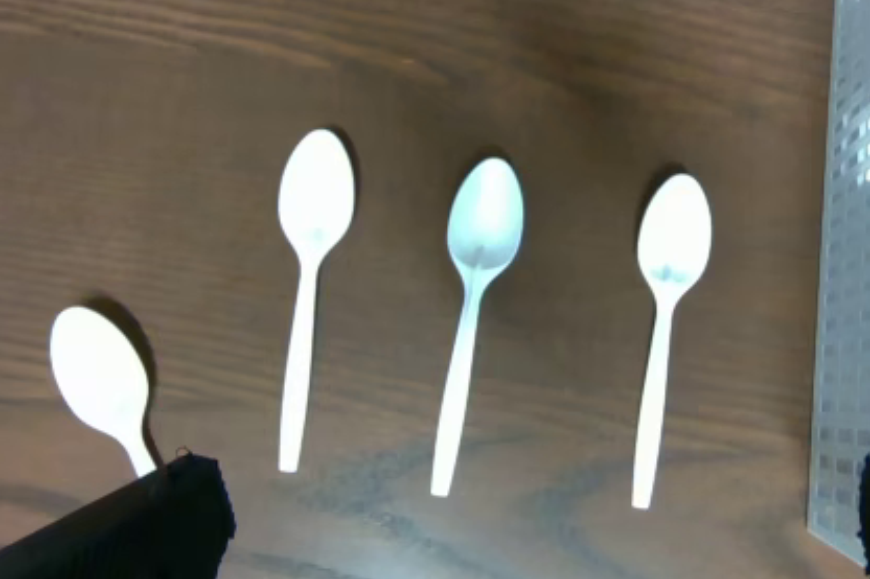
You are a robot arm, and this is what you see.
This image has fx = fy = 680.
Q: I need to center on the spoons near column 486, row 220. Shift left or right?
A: left
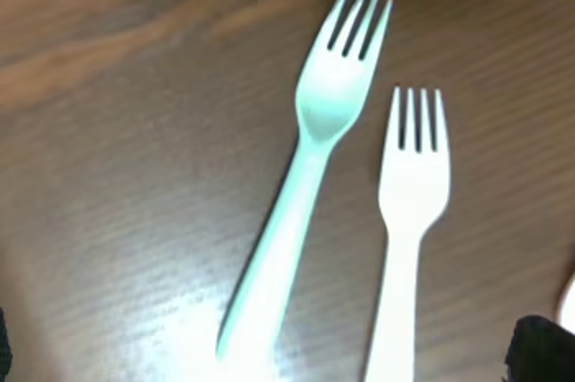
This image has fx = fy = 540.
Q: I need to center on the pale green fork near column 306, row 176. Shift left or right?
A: right
